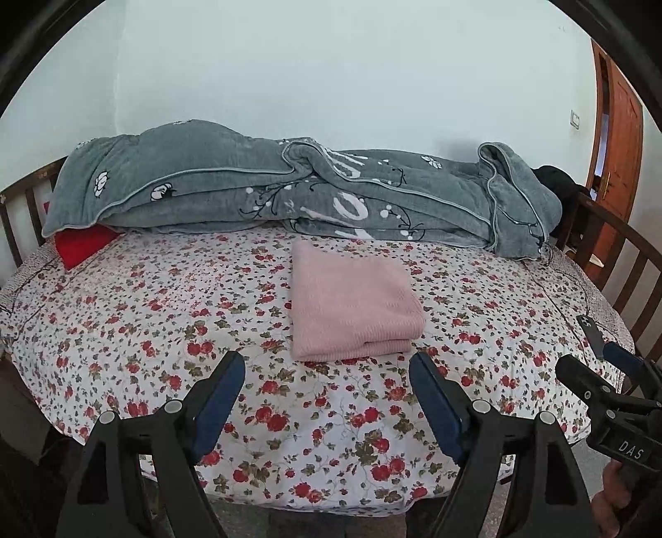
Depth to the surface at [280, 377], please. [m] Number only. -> 0.31
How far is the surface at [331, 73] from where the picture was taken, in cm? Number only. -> 67
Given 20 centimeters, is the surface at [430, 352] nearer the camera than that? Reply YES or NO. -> NO
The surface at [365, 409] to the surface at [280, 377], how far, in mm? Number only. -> 116
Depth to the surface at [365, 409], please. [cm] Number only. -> 28
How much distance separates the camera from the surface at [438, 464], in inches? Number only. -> 9
